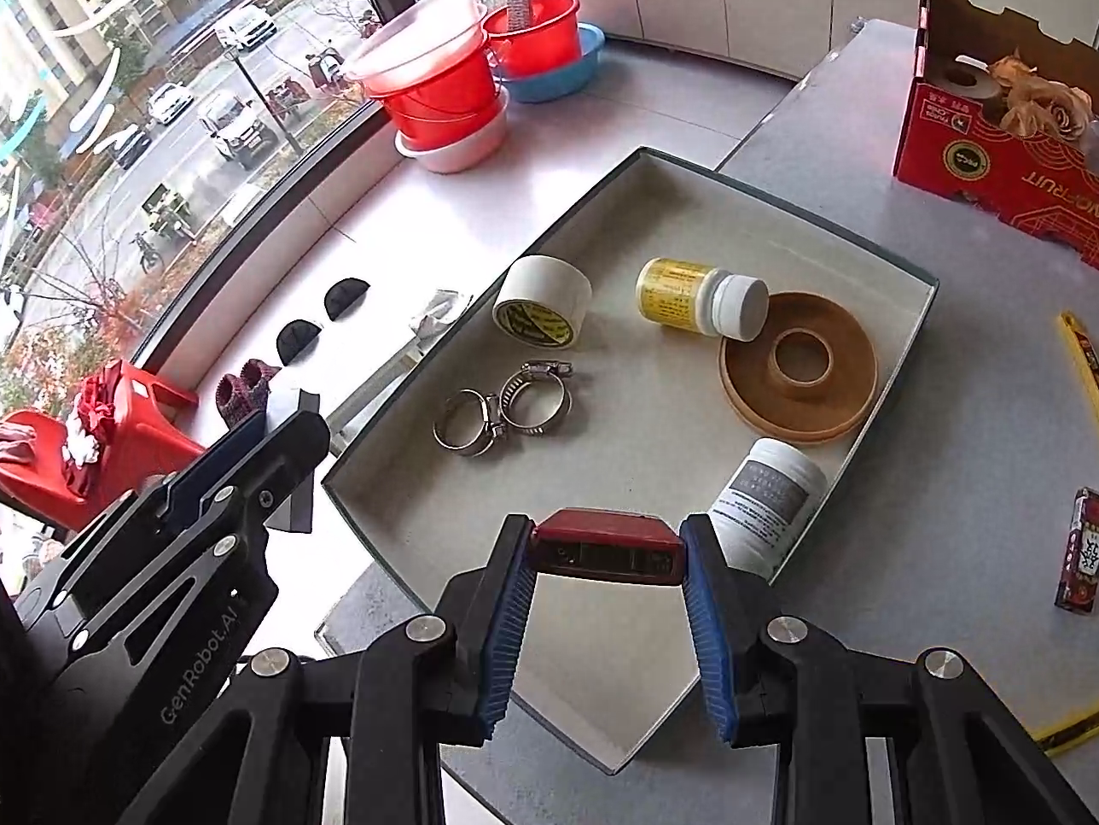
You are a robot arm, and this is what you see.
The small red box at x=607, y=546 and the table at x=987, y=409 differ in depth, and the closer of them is the small red box.
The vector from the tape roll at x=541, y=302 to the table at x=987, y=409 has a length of 24.8 centimetres.
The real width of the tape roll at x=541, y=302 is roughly 4.5 centimetres.
